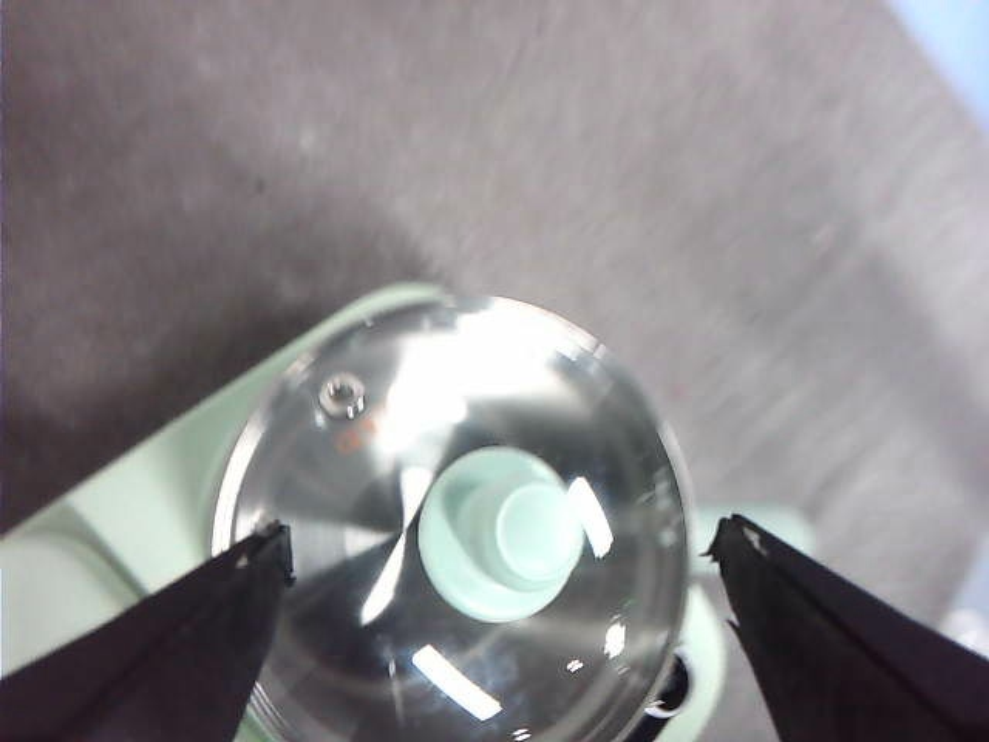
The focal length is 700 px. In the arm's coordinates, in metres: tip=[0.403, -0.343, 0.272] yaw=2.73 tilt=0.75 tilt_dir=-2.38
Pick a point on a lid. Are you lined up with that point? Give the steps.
Lid: at (388, 449)
Spot straight below the gripper: (404, 566)
Gap right in the picture ≈ -0.007 m
Gap up in the picture ≈ 0.034 m
Picture right, in the arm's axes = (cos(yaw), sin(yaw)) = (cos(2.73), sin(2.73)) = (-0.916, 0.400)
Picture up, in the arm's axes = (-sin(yaw), cos(yaw)) = (-0.400, -0.916)
Move = gap right * picture right + gap up * picture up = -0.007 * (-0.916, 0.400) + 0.034 * (-0.400, -0.916) = (-0.007, -0.034) m
Target = tip + move = (0.403, -0.343) + (-0.007, -0.034) = (0.396, -0.377) m
Length of the move = sqrt((-0.007)^2 + (-0.034)^2) = 0.035 m
Lined up (within 0.02 m)? 0.035 >= 0.02, so no
